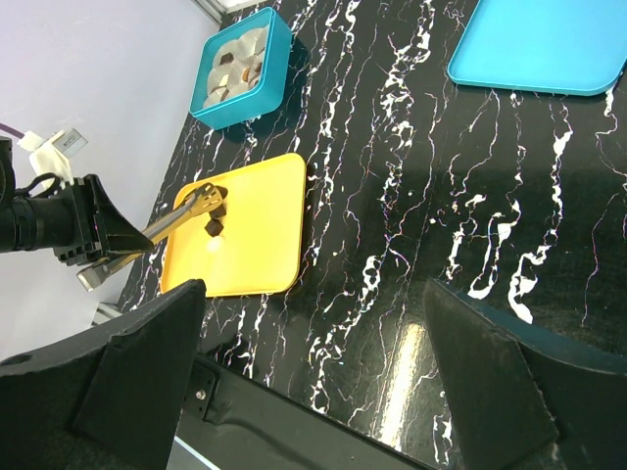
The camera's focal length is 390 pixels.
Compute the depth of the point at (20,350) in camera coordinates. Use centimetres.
71.7 cm.
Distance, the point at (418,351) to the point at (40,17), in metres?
About 0.820 m apart.
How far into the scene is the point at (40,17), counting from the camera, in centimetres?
It's 66.3 cm away.
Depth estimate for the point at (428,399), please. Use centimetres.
It's 40.3 cm away.
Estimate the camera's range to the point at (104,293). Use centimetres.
82.3 cm or so.
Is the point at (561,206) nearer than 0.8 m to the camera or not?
yes
